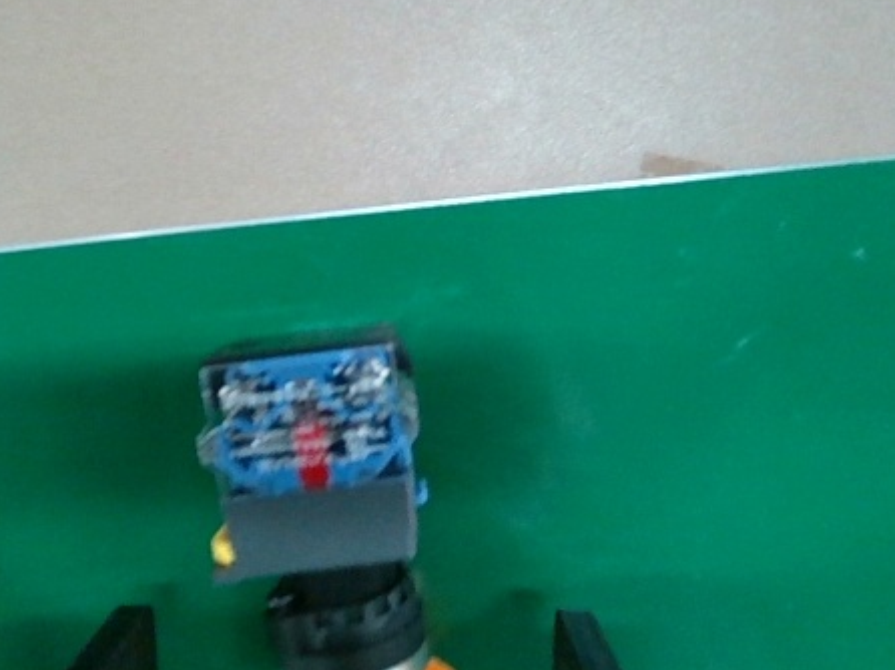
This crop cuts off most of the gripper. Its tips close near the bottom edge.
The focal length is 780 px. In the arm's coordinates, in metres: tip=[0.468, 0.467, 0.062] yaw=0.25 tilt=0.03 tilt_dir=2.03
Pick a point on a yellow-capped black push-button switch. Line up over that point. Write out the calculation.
Yellow-capped black push-button switch: at (318, 536)
Spot straight below the gripper: (361, 638)
Gap right in the picture ≈ -0.006 m
Gap up in the picture ≈ 0.030 m
Picture right, in the arm's axes = (cos(yaw), sin(yaw)) = (cos(0.25), sin(0.25)) = (0.969, 0.247)
Picture up, in the arm's axes = (-sin(yaw), cos(yaw)) = (-0.247, 0.969)
Move = gap right * picture right + gap up * picture up = -0.006 * (0.969, 0.247) + 0.030 * (-0.247, 0.969) = (-0.013, 0.028) m
Target = tip + move = (0.468, 0.467) + (-0.013, 0.028) = (0.455, 0.495) m
Length of the move = sqrt((-0.013)^2 + 0.028^2) = 0.031 m
Already lined up (within 0.02 m)? 0.031 >= 0.02, so no
